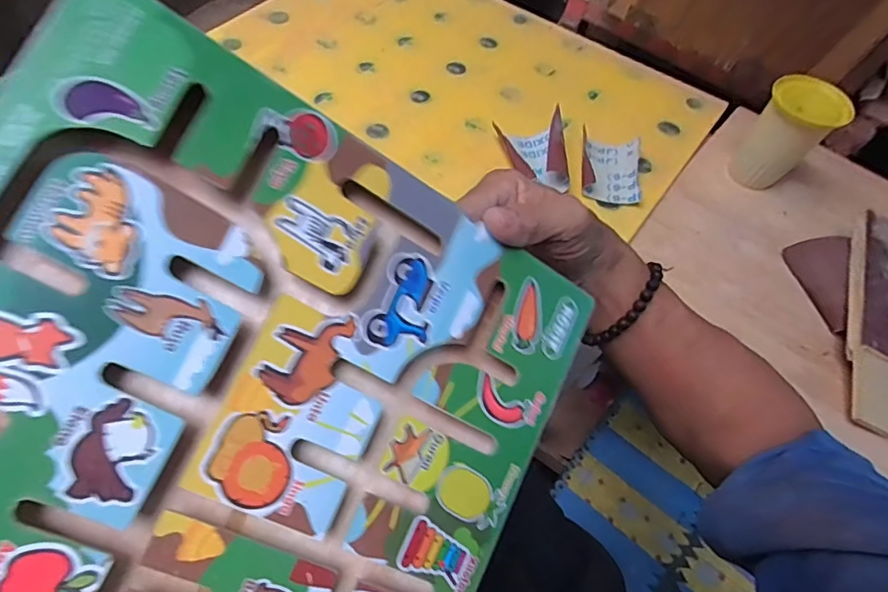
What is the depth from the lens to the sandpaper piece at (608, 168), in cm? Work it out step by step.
Edges: (585, 128), (639, 203)
True span parallel to the image plane: about 10.7 cm
Span in the image = sqrt((639 - 585)^2 + (203 - 128)^2) = 92 px
Focal length: about 510 px
Distance = focal length * true span / span in the image = 510 * 10.7 / 92 = 59.3 cm
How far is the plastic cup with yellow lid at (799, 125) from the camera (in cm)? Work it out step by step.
Edges: (731, 177), (838, 87)
True span parallel to the image plane: about 15.4 cm
Span in the image = sqrt((838 - 731)^2 + (177 - 87)^2) = 140 px
Distance = focal length * true span / span in the image = 510 * 15.4 / 140 = 56.1 cm
